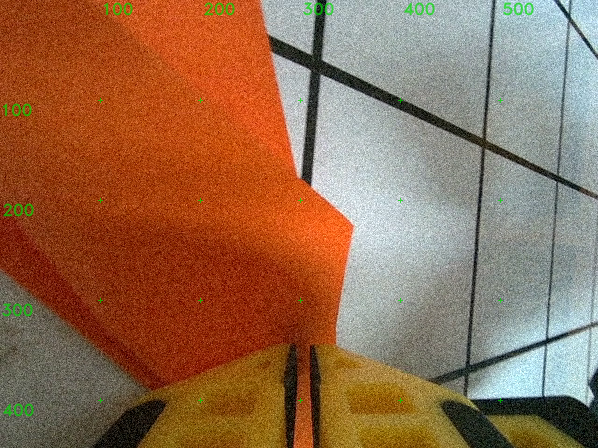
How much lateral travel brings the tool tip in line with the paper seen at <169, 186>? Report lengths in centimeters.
About 2.6 centimeters to the left, I think.

